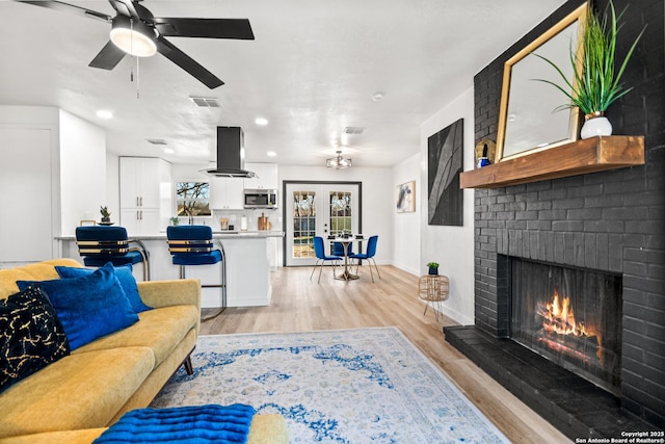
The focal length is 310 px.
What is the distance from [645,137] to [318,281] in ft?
16.0

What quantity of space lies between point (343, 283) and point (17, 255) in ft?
14.6

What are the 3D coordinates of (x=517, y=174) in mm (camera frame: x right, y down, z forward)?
(1236, -318, 2094)

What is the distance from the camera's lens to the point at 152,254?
13.2ft

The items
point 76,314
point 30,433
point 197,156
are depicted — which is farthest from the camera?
point 197,156

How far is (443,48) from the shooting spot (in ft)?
8.28

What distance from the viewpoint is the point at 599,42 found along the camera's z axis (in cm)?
160

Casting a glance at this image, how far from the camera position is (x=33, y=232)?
377 centimetres

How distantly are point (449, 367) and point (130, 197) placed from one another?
6862 millimetres

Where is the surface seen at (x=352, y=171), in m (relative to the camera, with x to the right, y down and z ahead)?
(0.51, -1.28, 7.88)

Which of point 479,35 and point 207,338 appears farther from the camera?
point 207,338

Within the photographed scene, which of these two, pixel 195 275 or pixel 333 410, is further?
pixel 195 275

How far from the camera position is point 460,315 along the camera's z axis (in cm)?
342

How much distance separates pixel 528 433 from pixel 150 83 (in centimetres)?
411

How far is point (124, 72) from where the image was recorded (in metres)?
2.92

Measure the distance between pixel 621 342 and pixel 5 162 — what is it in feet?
19.5

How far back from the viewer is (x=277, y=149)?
596 cm

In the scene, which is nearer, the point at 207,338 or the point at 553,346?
the point at 553,346

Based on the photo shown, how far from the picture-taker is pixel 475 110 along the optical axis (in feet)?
10.00

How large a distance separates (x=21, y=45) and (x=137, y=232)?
483 centimetres

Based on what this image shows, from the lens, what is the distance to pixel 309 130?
476cm

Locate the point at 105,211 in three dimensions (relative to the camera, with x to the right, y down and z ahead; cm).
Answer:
(-299, -14, 414)

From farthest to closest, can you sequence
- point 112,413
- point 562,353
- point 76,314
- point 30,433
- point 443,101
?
point 443,101 → point 562,353 → point 76,314 → point 112,413 → point 30,433
